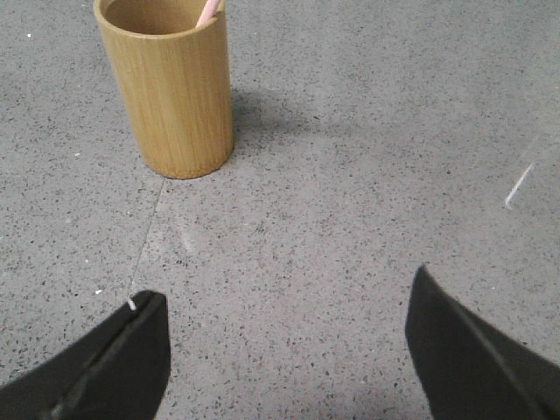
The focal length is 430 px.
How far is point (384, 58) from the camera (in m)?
0.46
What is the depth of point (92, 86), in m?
0.43
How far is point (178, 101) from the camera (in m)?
0.29
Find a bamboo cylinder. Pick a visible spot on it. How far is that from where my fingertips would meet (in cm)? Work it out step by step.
Where the fingertips would meet: pixel (288, 318), depth ≈ 11.7 cm
Bamboo cylinder: pixel (170, 66), depth ≈ 26.9 cm
Forward = object depth − fingertip depth = 26.9 − 11.7 = 15.2 cm
Right of the fingertips ≈ -7.0 cm
Down from the fingertips ≈ -11.5 cm
Straight-line distance = √(forward² + right² + down²) = √(15.2² + (-7.0)² + (-11.5)²) = 20.3 cm
